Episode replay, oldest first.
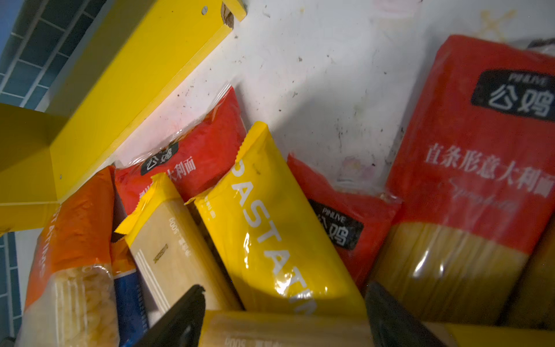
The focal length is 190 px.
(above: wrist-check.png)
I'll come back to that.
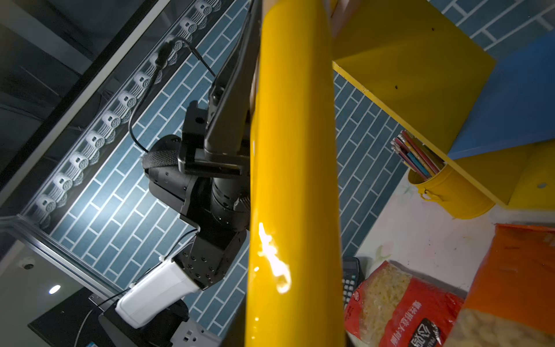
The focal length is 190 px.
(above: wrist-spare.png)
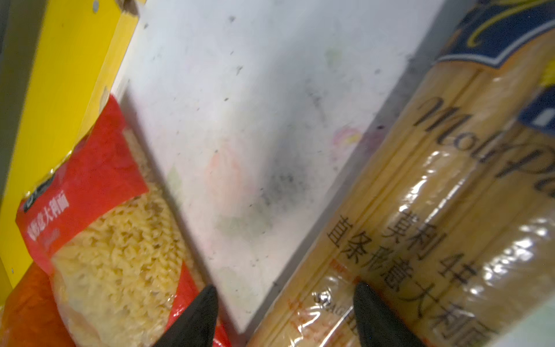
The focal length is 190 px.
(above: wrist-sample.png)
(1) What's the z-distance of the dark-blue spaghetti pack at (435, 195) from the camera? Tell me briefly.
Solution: 69 mm from the camera.
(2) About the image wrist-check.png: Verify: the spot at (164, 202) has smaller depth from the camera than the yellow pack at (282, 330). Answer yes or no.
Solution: no
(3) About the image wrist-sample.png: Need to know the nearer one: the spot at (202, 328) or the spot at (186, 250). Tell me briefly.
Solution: It looks like the spot at (202, 328) is nearer.
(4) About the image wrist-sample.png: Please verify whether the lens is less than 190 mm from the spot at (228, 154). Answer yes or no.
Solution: yes
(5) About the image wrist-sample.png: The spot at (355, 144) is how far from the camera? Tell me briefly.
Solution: About 109 mm.
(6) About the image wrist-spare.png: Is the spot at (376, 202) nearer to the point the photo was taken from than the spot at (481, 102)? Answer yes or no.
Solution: no
